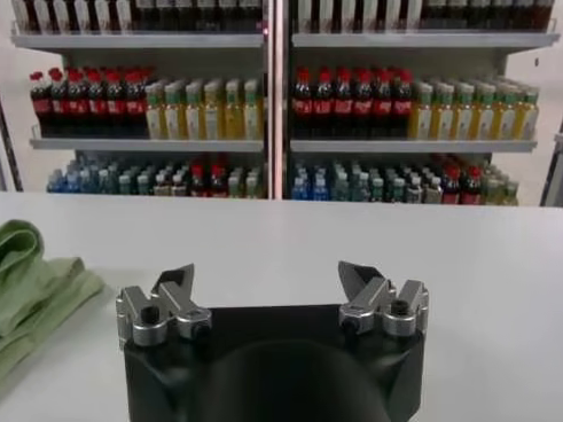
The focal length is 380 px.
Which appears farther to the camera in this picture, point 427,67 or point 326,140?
point 427,67

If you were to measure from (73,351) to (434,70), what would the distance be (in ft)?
5.67

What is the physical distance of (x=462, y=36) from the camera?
1266 mm

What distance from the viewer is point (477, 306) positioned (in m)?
0.37

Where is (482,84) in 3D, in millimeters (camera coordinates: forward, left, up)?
(1389, -731, 461)

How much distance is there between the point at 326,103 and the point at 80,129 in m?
0.93

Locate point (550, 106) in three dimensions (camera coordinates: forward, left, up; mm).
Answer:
(1389, -981, 381)

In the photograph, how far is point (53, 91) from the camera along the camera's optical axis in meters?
1.37

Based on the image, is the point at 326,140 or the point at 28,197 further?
the point at 326,140

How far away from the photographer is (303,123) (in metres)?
1.41

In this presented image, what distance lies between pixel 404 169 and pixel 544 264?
1.22 metres

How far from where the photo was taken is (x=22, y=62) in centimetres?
196.9

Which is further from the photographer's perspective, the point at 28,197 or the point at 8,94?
the point at 8,94

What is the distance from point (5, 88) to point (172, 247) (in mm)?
2232

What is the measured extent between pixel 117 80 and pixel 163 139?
26.4cm

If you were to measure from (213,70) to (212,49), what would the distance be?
0.08 m

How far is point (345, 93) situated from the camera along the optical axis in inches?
54.02

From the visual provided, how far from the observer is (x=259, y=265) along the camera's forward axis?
42.6 cm

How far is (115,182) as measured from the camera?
58.76 inches

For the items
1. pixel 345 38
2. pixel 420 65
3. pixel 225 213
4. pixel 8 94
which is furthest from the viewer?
pixel 8 94

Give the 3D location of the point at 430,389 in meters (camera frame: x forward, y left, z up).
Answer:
(0.275, -0.109, -0.131)

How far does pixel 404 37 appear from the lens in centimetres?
128.0

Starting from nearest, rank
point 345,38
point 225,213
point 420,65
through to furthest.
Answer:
point 225,213 < point 345,38 < point 420,65
